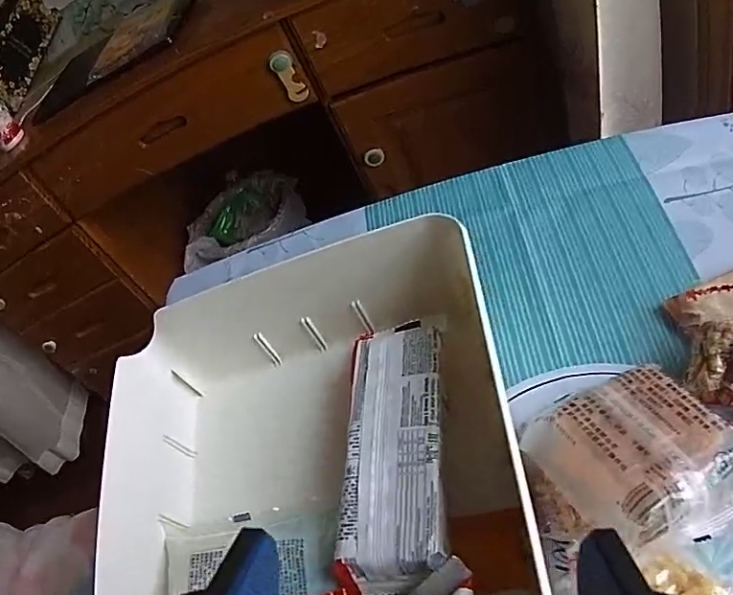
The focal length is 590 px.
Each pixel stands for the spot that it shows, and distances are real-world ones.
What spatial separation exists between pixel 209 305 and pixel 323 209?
3.310 feet

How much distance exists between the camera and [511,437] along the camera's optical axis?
24.5 cm

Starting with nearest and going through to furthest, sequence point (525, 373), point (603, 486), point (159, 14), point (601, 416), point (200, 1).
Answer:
point (603, 486) → point (601, 416) → point (525, 373) → point (159, 14) → point (200, 1)

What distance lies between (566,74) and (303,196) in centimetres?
77.4

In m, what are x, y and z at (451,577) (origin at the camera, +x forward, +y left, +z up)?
(0.247, -0.038, -0.129)

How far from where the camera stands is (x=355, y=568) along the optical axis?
0.276m

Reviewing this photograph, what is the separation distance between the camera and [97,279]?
42.24 inches

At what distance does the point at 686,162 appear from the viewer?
0.413 m

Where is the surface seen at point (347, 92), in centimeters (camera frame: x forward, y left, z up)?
(86.0, 3.4, 31.5)

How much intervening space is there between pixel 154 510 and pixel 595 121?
651 mm

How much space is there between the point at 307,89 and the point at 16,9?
2.504ft

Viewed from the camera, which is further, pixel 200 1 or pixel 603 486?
pixel 200 1

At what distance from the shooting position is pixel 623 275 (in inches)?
14.73

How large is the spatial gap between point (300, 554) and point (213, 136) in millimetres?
732

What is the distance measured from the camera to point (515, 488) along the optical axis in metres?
0.309

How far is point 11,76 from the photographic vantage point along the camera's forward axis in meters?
1.016

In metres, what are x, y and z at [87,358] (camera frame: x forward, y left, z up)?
(1.242, 0.646, -0.121)

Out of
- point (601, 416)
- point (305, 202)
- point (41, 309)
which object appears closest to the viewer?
point (601, 416)

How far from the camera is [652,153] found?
43.0cm

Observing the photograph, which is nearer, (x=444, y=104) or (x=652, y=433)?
(x=652, y=433)

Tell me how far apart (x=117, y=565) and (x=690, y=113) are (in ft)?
2.675

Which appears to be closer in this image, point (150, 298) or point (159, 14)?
point (159, 14)

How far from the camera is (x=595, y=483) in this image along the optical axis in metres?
0.243
